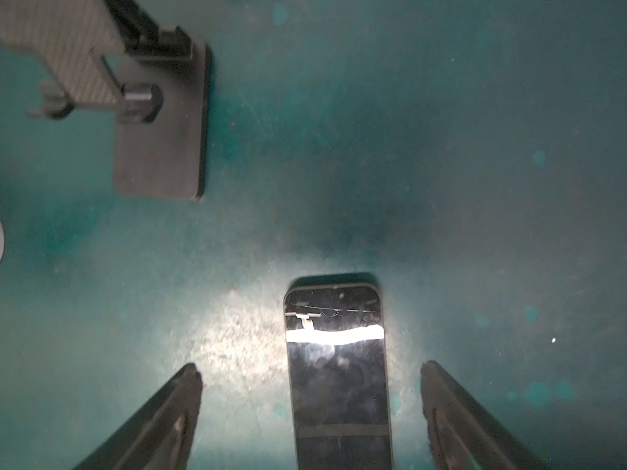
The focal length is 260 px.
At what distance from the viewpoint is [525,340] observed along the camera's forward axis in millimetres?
185

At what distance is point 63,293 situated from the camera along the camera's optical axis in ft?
0.716

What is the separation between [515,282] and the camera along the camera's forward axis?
0.605ft

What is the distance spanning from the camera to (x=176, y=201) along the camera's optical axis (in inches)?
8.09

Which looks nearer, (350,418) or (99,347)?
(350,418)

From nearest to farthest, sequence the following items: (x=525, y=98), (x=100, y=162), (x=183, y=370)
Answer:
(x=183, y=370) < (x=525, y=98) < (x=100, y=162)

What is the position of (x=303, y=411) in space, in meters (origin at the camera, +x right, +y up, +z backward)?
(-0.007, -0.120, -0.195)

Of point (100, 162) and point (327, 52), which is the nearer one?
point (327, 52)

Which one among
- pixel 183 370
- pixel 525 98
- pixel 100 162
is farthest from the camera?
pixel 100 162

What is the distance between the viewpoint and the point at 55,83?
0.475ft

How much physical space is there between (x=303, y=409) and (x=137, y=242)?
6.93 inches

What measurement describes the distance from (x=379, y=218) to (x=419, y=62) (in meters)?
0.107

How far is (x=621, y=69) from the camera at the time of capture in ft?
0.564

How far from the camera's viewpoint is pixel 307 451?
0.197m

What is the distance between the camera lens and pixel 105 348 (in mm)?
217

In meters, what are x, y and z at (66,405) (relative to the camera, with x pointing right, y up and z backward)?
(-0.207, -0.134, -0.223)

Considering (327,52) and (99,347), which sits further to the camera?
(99,347)

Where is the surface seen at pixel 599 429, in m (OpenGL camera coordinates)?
(0.194, -0.124, -0.184)

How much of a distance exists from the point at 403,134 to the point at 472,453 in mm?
169

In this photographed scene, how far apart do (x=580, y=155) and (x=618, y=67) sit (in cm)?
5.8

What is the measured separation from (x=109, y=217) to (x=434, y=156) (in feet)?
0.835

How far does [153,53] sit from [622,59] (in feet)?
1.051

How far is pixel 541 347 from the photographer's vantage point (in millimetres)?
185
